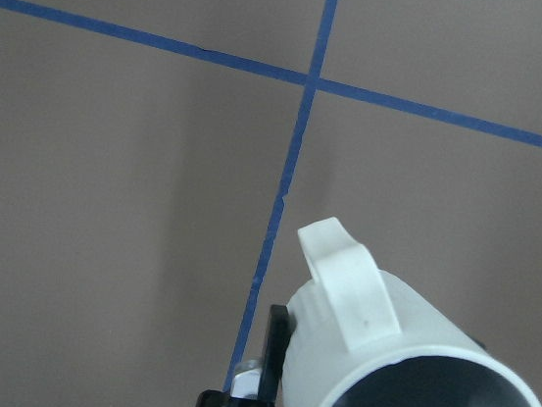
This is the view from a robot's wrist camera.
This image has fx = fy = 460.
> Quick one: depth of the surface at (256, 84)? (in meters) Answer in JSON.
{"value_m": 0.389}
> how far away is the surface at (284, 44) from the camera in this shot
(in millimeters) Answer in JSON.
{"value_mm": 383}
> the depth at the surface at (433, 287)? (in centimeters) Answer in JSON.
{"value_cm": 42.0}
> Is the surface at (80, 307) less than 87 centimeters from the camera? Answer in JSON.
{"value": true}
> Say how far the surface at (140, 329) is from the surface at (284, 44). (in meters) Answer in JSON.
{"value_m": 0.290}
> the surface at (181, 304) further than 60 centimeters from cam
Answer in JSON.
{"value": false}
